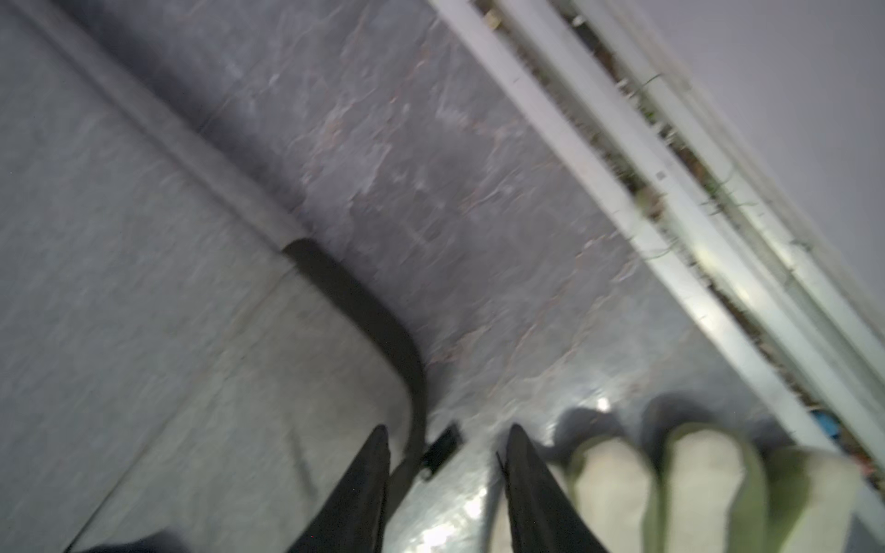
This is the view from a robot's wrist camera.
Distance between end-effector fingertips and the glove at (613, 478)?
About 0.06 metres from the glove at (613, 478).

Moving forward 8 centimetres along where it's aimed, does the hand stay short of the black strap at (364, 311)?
nope

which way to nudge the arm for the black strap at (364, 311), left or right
Confirmed: left.

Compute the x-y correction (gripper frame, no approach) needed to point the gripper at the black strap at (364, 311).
It's 0.03 metres left and 0.02 metres up.

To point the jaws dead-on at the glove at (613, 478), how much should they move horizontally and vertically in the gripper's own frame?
You'd move 0.06 metres right and 0.02 metres down.

